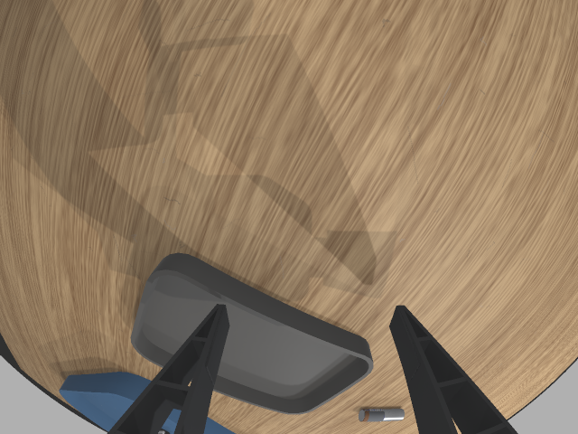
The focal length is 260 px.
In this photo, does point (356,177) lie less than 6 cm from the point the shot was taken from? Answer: No
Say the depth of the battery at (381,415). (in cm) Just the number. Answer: 20.4
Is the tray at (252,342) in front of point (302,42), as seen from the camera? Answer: No
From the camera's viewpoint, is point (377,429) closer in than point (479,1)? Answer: No
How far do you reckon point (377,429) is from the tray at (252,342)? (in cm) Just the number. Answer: 24.0
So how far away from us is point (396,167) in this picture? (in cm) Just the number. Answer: 12.0
